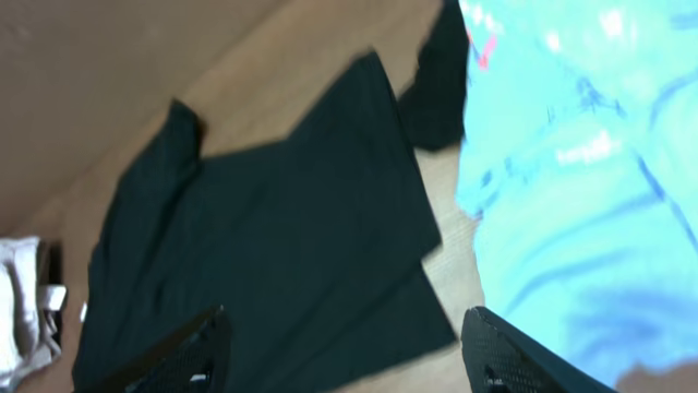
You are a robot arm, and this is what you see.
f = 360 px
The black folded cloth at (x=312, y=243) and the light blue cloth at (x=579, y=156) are 0.319 m apart.
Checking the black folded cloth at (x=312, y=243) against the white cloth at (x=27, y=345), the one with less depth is the black folded cloth.
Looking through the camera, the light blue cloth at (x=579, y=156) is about 0.359 m away.
